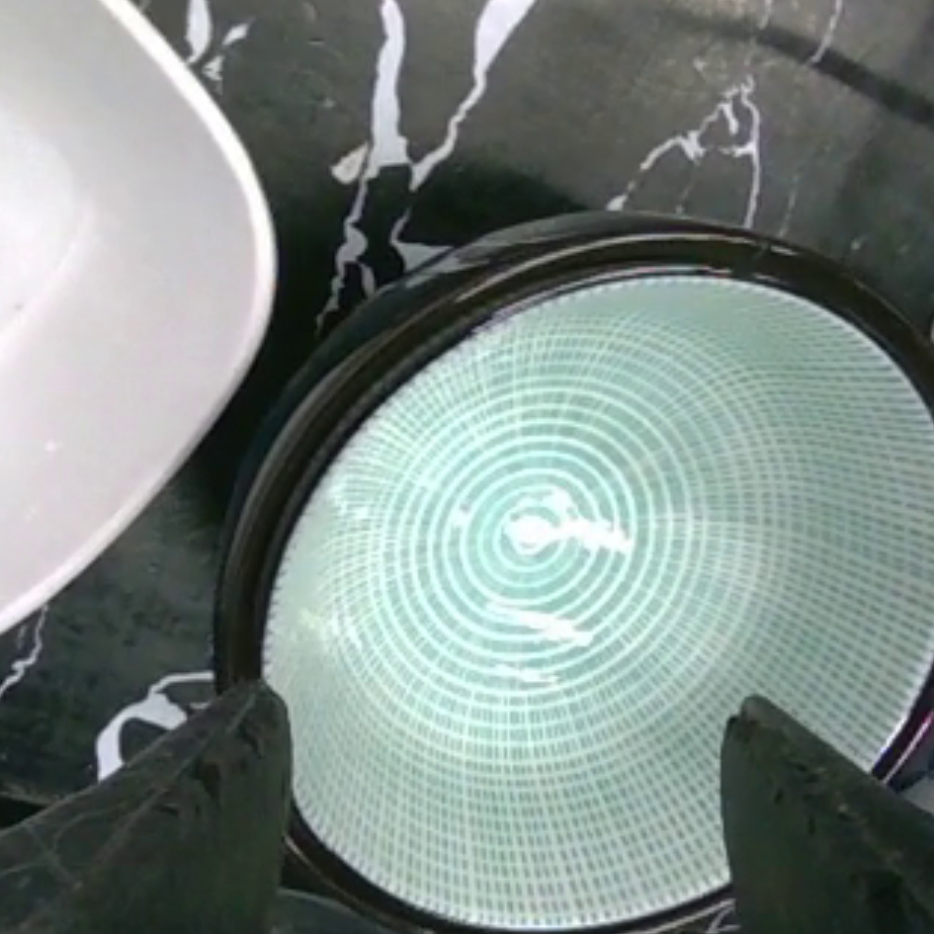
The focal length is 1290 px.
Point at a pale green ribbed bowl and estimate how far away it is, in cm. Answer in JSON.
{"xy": [624, 535], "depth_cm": 23.4}
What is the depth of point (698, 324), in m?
0.192
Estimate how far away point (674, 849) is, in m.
0.221
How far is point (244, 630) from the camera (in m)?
0.171
